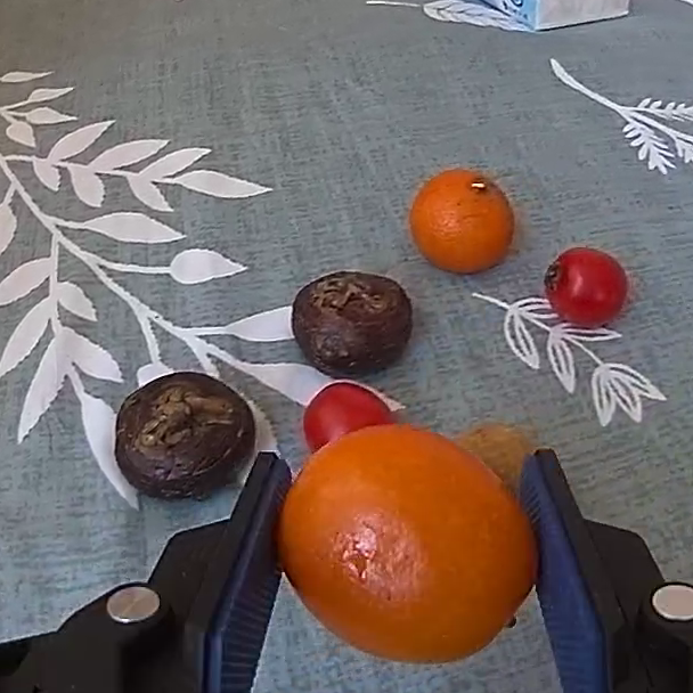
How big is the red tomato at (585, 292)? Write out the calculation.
Physical size ≈ 2.8 cm
Opposite edges: (585, 247), (585, 326)
Size in pixels = 326 - 247 = 79 px
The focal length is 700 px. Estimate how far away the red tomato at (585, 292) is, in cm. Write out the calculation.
Depth = focal length * physical size / size in pixels = 700 * 2.8 / 79 = 24.8 cm
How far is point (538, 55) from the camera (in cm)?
39.3
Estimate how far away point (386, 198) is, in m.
0.297
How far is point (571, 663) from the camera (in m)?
0.077
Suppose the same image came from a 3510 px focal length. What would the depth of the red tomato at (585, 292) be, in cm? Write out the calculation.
Depth = focal length * physical size / size in pixels = 3510 * 2.8 / 79 = 124.4 cm
